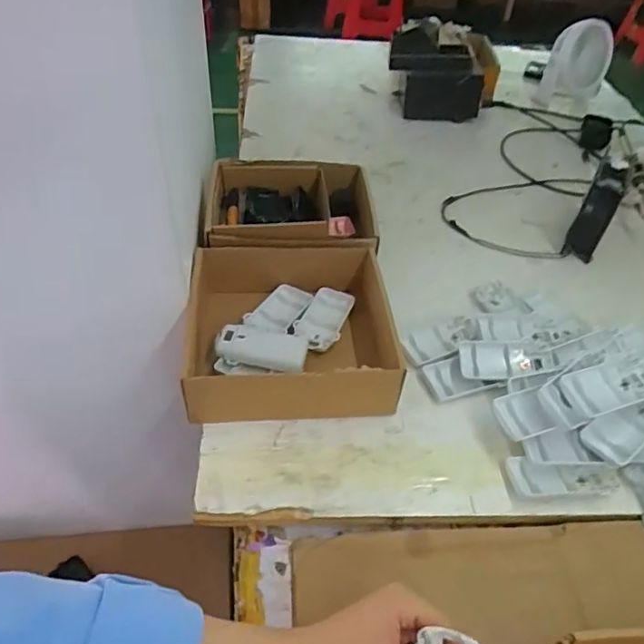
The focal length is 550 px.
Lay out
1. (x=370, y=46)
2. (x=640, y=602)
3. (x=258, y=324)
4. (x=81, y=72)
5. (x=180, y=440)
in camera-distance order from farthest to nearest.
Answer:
(x=370, y=46) → (x=180, y=440) → (x=258, y=324) → (x=640, y=602) → (x=81, y=72)

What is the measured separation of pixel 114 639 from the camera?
33.6 centimetres

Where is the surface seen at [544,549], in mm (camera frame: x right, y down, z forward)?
(190, 194, 466)

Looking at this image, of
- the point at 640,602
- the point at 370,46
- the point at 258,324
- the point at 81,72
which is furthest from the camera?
the point at 370,46

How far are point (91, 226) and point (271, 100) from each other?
0.71 meters

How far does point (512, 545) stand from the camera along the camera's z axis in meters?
0.47

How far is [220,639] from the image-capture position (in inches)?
14.18

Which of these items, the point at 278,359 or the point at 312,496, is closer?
the point at 312,496

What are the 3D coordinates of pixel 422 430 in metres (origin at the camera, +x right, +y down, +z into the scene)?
(0.098, 0.106, 0.534)

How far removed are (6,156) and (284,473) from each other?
1.072 ft

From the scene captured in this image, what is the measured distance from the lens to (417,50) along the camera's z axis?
93.2 cm

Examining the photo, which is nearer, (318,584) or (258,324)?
(318,584)

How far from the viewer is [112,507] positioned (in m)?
0.78

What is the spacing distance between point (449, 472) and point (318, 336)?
0.20 meters

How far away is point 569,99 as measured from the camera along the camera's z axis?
109.4cm

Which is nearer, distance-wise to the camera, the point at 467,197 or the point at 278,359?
the point at 278,359

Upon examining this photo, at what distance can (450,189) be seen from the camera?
826 mm

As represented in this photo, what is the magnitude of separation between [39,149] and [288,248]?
0.34m

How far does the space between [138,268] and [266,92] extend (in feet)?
2.29

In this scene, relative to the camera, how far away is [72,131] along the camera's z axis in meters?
0.29

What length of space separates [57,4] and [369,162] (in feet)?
2.43

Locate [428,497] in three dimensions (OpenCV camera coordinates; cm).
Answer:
(9.4, 15.5, 48.4)

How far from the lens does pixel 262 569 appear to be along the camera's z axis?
1.490 ft
